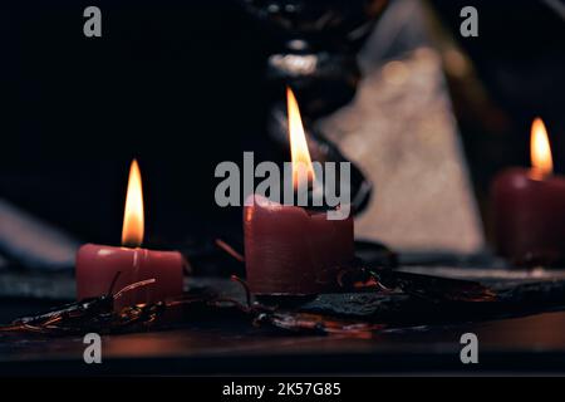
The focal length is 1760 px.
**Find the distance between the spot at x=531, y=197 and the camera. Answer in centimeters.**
50.3 centimeters

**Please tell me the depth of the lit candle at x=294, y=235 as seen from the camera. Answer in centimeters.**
38.0 centimeters

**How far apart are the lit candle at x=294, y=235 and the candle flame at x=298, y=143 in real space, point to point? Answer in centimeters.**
2.0 centimeters

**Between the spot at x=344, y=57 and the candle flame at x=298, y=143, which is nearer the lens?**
The candle flame at x=298, y=143

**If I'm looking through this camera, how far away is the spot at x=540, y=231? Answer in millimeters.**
501 millimeters

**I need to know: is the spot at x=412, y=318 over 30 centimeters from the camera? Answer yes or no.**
Yes

